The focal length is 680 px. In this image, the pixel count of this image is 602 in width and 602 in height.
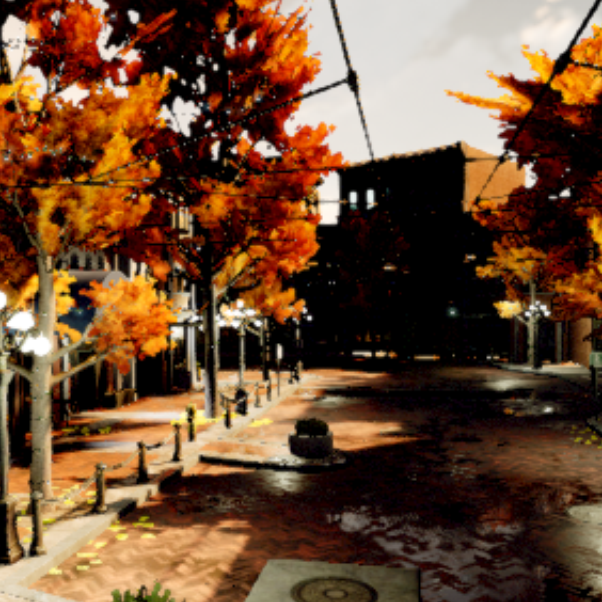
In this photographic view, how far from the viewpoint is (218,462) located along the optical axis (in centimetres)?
1549

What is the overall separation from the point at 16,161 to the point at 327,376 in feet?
88.3

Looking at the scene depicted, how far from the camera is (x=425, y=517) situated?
1156cm

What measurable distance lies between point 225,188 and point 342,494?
9673 mm

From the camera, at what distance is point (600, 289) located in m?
18.5

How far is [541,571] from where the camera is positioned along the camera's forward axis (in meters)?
9.25

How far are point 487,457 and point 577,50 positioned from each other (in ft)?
41.9

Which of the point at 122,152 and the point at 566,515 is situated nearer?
the point at 122,152

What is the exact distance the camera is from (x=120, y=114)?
11062 mm

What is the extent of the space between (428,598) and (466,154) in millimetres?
42982

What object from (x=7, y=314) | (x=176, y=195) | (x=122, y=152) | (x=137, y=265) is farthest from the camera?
(x=137, y=265)

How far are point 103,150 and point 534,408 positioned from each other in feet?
59.7

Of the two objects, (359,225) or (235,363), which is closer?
(235,363)

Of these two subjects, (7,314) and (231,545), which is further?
(231,545)

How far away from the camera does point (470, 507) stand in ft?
40.1

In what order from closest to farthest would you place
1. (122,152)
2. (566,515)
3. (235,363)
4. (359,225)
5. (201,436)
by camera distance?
(122,152) < (566,515) < (201,436) < (235,363) < (359,225)

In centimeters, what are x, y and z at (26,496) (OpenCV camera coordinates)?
(-513, 365, 1214)

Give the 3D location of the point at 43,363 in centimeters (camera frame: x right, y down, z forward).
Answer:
(-440, 109, 1124)

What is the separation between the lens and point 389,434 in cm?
1924

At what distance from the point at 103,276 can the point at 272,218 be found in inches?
285

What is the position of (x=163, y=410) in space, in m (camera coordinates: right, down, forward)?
(-4.79, 3.81, 22.91)

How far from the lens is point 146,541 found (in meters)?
10.2

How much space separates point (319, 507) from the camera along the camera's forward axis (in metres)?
12.1
